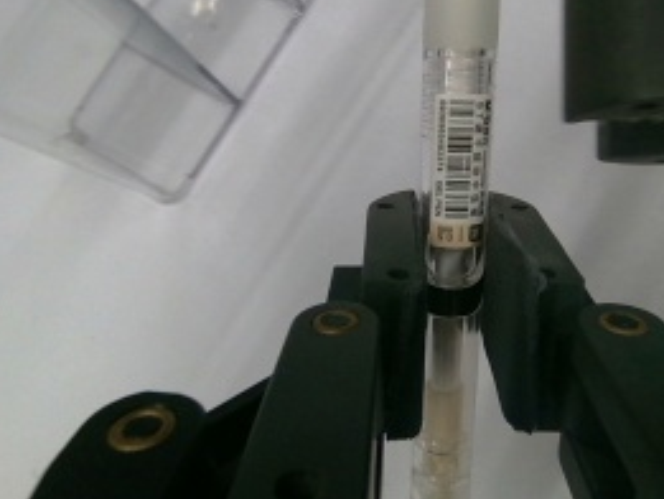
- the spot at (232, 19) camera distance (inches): 6.8
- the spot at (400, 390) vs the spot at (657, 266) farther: spot at (657, 266)
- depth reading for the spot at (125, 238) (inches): 8.0
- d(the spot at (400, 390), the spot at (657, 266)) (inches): 4.5
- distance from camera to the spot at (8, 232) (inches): 8.6
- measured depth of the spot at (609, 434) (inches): 2.4
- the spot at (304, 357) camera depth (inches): 2.7
